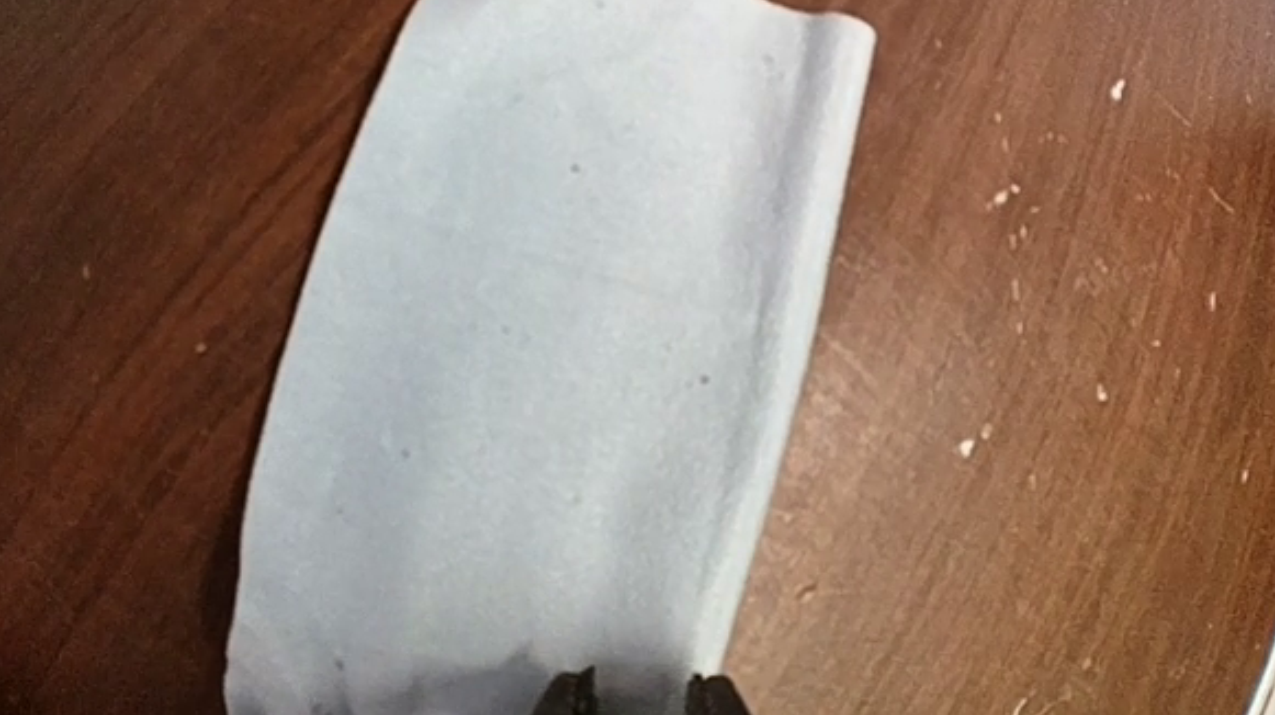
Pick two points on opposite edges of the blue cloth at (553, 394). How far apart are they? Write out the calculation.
Real size ≈ 6.8 cm
Edges: (298, 321), (778, 460)
Apparent size = √((778 - 298)² + (460 - 321)²) = 500 px
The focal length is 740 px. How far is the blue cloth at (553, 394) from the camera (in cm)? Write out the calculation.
Depth = focal length × real size / apparent size = 740 × 6.8 / 500 = 10.1 cm
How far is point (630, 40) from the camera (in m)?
0.105
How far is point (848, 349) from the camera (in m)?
0.115
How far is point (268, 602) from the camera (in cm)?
8.2
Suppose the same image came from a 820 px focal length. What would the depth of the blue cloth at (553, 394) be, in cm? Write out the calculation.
Depth = focal length × real size / apparent size = 820 × 6.8 / 500 = 11.2 cm
